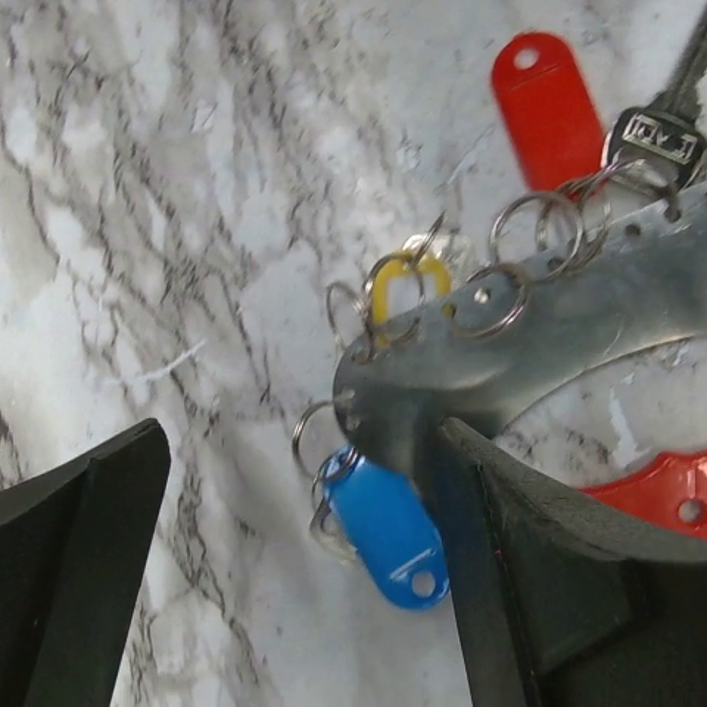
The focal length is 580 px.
If the silver key located at x=662, y=131 slid into the blue tag located at x=376, y=507, which way would the blue tag located at x=376, y=507 get knocked from the camera's view, left or right? Answer in JSON.
Answer: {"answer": "left"}
Which would a vertical shutter slit moving right-to-left across the frame expose first, the blue tag located at x=376, y=507 or the red tag located at x=550, y=117? Answer in JSON.
Answer: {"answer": "the red tag"}
If the silver key located at x=662, y=131 is going to bump into the red tag located at x=550, y=117 by moving sideways, it has to move which way in the picture, left or right? Answer in JSON.
Answer: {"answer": "left"}
